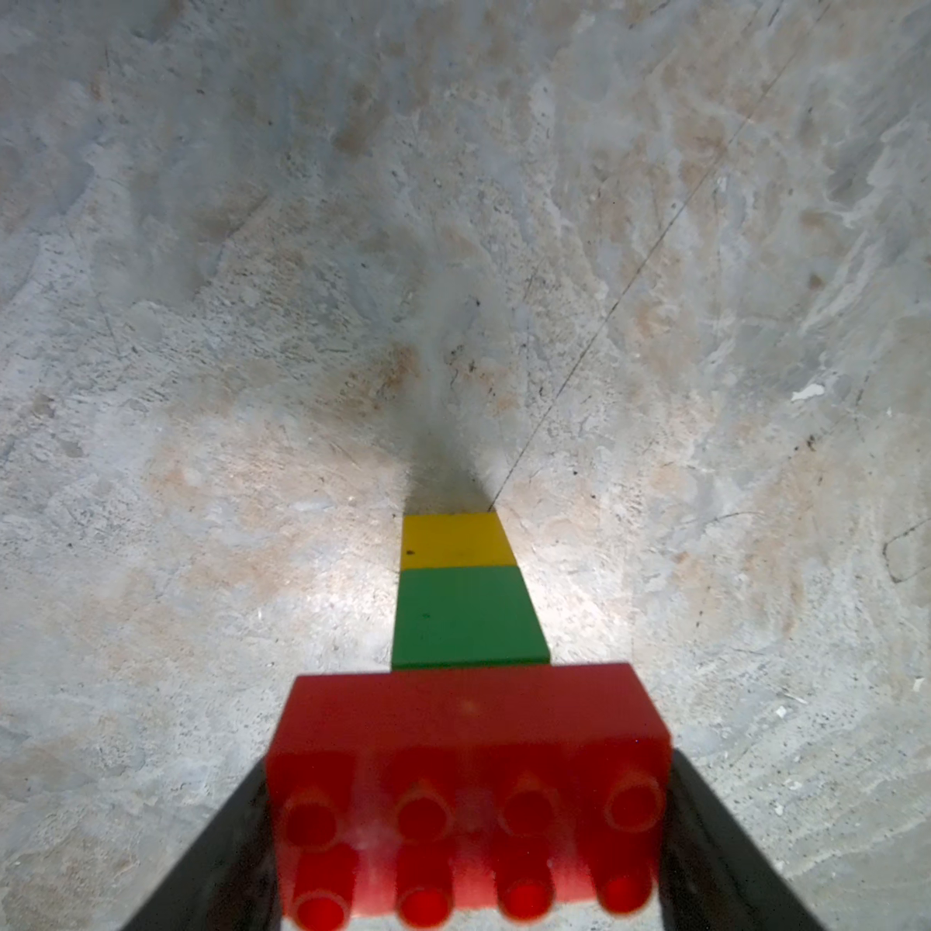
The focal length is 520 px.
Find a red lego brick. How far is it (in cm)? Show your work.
Position in the image: (462, 787)
Edges: (271, 806), (665, 786)
Apparent size = √((665 - 271)² + (806 - 786)²) = 395 px
Physical size ≈ 6.1 cm
Distance = focal length × physical size / apparent size = 520 × 6.1 / 395 = 8.0 cm
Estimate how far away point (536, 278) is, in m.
0.158
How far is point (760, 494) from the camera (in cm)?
18.4
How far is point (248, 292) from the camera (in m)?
0.151
